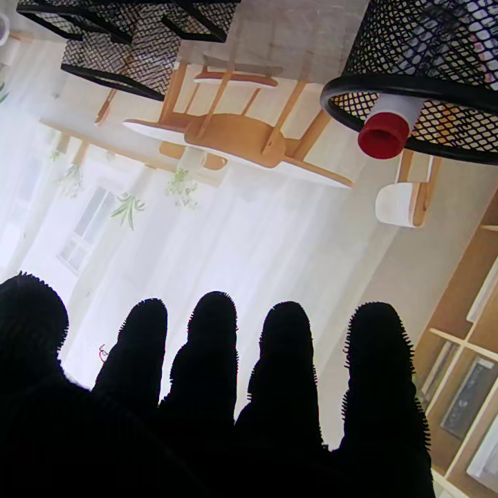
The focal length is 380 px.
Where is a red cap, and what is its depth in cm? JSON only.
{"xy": [384, 132], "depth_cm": 12.0}
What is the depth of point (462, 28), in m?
0.12
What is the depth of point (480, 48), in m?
0.12
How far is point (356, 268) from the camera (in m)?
0.41
